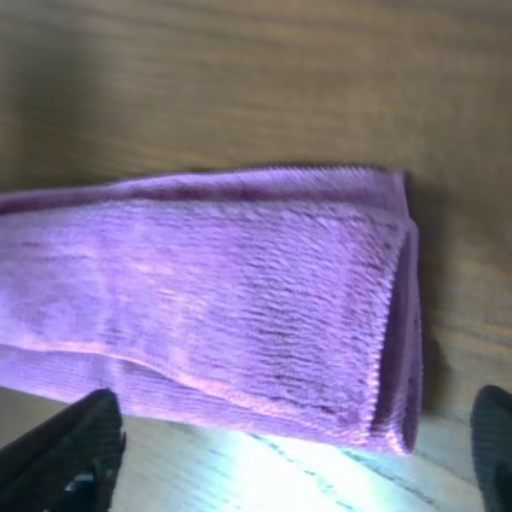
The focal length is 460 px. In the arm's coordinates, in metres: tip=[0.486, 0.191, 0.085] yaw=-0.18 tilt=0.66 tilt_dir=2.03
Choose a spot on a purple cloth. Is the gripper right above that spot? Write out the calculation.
Purple cloth: at (204, 292)
Where the gripper would land: (382, 369)
Error right in the image ~ -0.078 m
Error up in the image ~ 0.027 m
Image right, in the arm's axes = (cos(yaw), sin(yaw)) = (cos(-0.18), sin(-0.18)) = (0.984, -0.179)
Image up, in the arm's axes = (-sin(yaw), cos(yaw)) = (0.179, 0.984)
Move = error right * image right + error up * image up = -0.078 * (0.984, -0.179) + 0.027 * (0.179, 0.984) = (-0.072, 0.041) m
Target = tip + move = (0.486, 0.191) + (-0.072, 0.041) = (0.414, 0.232) m
Distance to move = sqrt((-0.072)**2 + 0.041**2) = 0.083 m
Lined up (within 0.02 m)? 0.083 >= 0.02, so no
